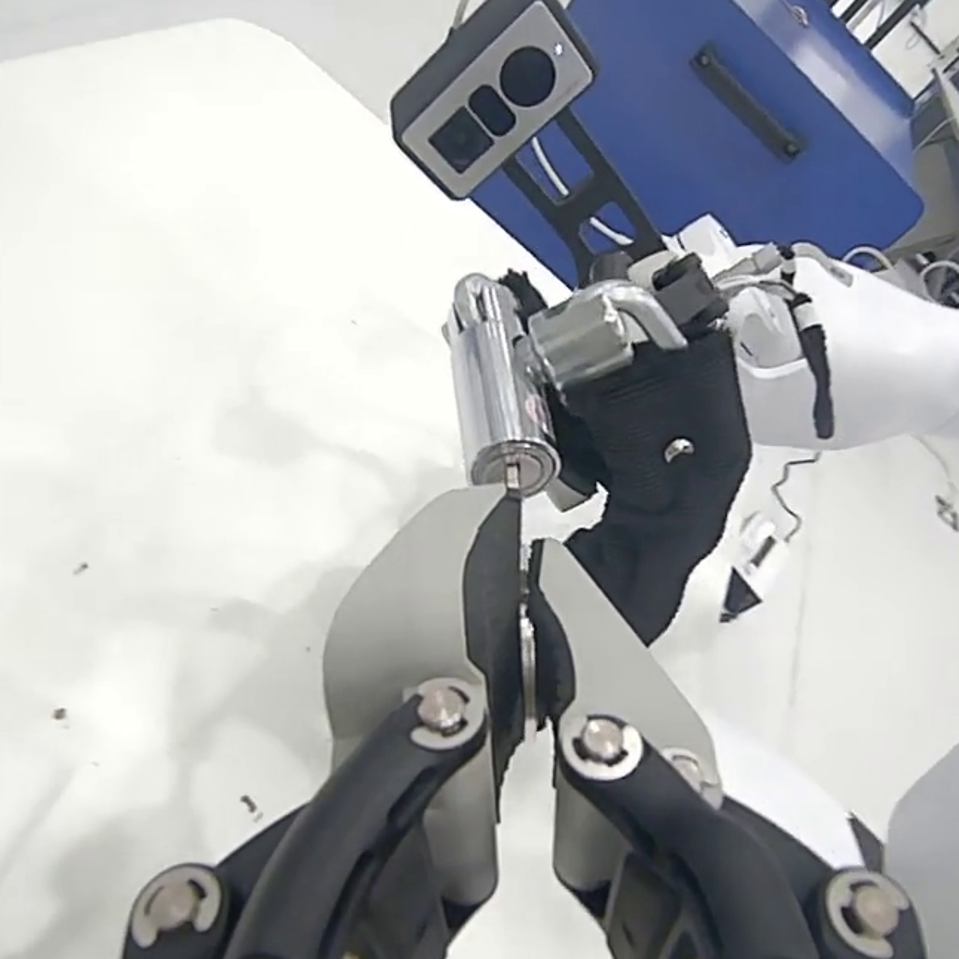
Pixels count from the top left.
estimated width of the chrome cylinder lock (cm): 1.7
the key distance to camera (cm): 11.9
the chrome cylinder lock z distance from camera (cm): 14.9
